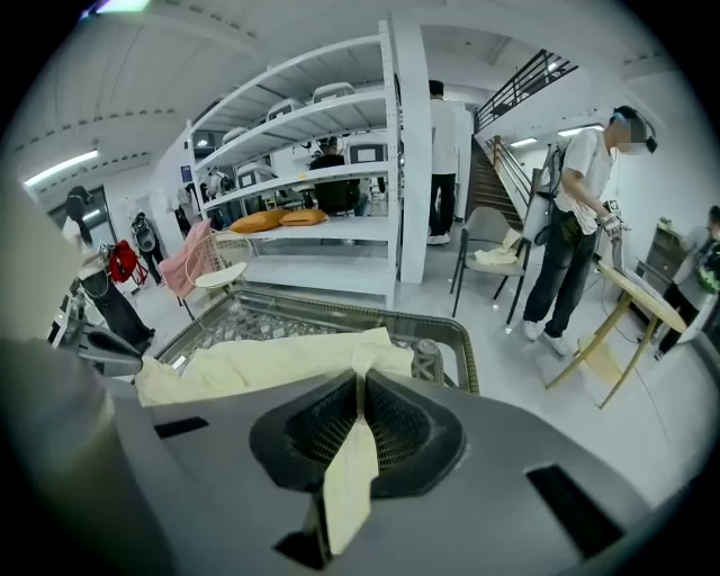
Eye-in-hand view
Distance from camera: which is greater, the surface at x=446, y=162 or the pants at pixel x=277, y=361? the surface at x=446, y=162
Distance from camera: which is greater, the surface at x=403, y=208 or the surface at x=324, y=258? the surface at x=324, y=258
Distance from camera: which is greater, the surface at x=447, y=367 or the surface at x=479, y=339? the surface at x=479, y=339
Distance from camera: which is greater, the surface at x=510, y=264 or the chair at pixel x=486, y=225? the chair at pixel x=486, y=225
Compute the depth of the surface at x=343, y=276 in camera coordinates. I need it in cm. 153.1 cm
Using depth, how far is the chair at pixel x=486, y=225 from the surface at x=324, y=258? I need it in cm. 159.4 cm
